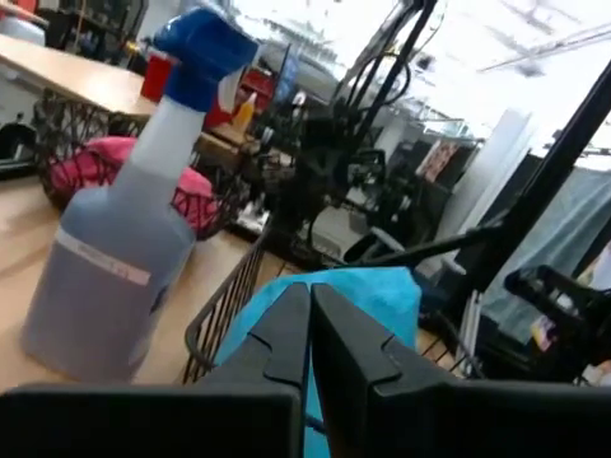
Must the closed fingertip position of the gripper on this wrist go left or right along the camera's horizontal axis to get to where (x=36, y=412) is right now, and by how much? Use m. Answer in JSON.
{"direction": "left", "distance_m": 0.024}

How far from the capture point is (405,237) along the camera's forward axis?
9.298 feet

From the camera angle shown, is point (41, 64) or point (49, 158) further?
point (41, 64)

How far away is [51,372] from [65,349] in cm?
2.3

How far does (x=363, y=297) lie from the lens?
1.101 feet

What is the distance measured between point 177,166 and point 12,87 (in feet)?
13.875

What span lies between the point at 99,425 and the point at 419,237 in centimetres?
295.2

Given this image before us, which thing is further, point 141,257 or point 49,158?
point 49,158

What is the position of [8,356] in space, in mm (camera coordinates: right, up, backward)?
(-219, -94, -285)

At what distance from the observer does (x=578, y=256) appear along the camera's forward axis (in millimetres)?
2986

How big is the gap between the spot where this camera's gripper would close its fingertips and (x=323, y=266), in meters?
0.673

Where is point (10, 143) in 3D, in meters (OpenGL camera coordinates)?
(-0.445, 0.130, -0.587)

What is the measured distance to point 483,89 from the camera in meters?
5.193

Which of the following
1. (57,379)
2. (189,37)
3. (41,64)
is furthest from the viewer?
(41,64)

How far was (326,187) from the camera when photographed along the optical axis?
0.582 meters

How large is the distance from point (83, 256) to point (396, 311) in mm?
233

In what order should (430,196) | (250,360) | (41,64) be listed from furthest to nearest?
(430,196)
(41,64)
(250,360)

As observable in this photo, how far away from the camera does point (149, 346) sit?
345 millimetres

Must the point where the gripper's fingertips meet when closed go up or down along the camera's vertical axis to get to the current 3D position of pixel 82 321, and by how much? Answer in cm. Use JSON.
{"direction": "down", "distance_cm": 4.6}

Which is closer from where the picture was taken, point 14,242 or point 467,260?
point 14,242

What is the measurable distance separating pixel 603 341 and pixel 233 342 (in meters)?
0.745

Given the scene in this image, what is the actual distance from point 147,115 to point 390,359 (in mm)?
1728

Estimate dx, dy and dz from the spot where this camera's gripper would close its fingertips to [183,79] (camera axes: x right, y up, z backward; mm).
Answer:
(-81, 117, -153)

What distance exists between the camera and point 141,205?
0.902 feet

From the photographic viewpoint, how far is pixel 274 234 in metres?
0.774

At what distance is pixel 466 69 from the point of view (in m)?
5.111

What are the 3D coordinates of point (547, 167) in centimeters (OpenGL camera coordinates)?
(42.3, 10.8, -75.2)
